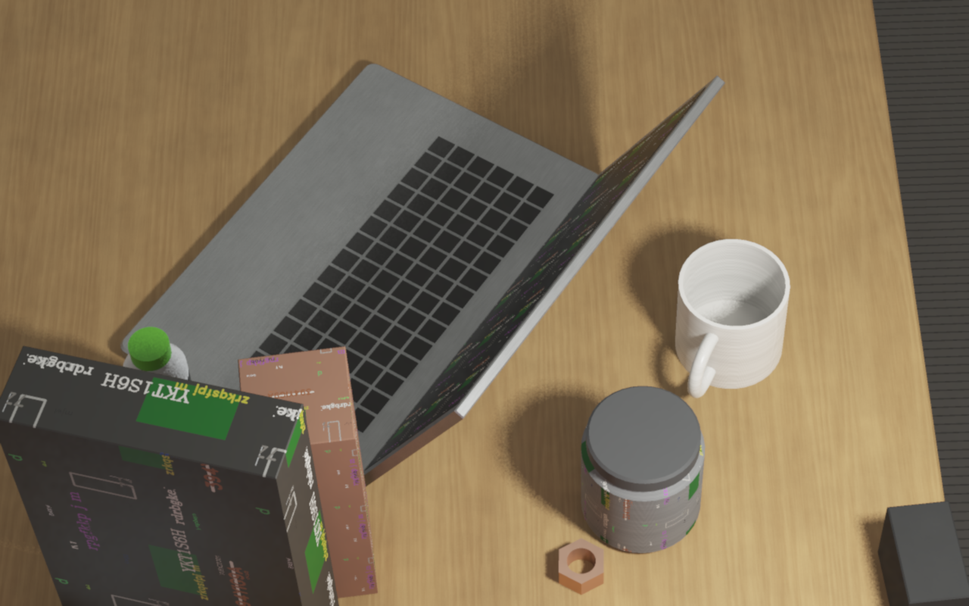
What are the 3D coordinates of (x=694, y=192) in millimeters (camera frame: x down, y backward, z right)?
(-88, -1913, 168)

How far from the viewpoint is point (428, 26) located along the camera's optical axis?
2.022 metres

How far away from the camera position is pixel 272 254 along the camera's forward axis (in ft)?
6.156

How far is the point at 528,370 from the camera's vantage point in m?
1.821

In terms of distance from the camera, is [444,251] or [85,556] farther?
[444,251]

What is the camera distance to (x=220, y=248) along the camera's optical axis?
188.2 centimetres

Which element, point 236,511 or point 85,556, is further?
point 85,556

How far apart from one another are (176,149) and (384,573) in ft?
1.422

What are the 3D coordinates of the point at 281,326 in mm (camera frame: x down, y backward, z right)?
(18, -1836, -156)

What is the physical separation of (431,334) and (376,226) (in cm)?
11.3

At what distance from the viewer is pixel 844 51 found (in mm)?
1992

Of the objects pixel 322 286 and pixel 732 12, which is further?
pixel 732 12

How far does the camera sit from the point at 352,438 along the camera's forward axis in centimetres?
154.2

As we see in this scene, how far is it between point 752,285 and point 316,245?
34.3cm

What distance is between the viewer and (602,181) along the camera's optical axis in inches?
72.53

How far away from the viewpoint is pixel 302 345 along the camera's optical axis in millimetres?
1825

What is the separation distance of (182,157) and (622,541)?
51.0 cm
